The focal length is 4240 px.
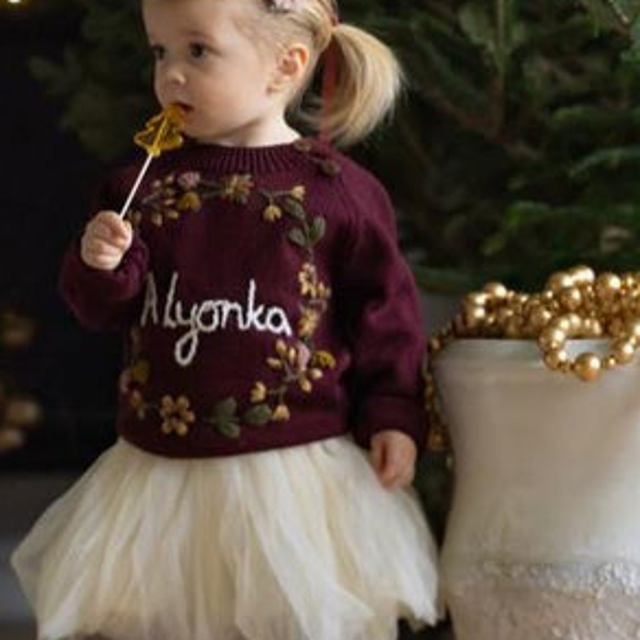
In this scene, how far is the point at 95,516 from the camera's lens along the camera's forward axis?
11.1 feet

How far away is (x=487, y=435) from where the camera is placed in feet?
11.1

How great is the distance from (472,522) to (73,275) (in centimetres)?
38

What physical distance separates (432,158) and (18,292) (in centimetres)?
150

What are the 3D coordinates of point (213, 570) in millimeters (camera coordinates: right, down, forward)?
(-83, 196, 3313)

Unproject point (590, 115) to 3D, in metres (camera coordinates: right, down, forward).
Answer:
(0.24, -0.18, 3.82)

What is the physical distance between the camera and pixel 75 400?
5.66 metres

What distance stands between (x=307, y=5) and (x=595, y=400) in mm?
405

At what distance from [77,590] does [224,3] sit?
1.58ft

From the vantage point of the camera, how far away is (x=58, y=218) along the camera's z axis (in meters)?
5.62

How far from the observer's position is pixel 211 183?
3.43 m

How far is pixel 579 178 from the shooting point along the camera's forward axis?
3.88 metres

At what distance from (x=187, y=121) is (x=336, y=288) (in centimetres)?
19

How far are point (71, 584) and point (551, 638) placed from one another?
14.9 inches

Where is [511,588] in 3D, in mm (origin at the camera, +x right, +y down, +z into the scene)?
(151, 212, 3350)

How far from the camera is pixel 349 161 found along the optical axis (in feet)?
11.6

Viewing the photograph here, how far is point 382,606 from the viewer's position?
10.9 feet

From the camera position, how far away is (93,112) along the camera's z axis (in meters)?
4.27
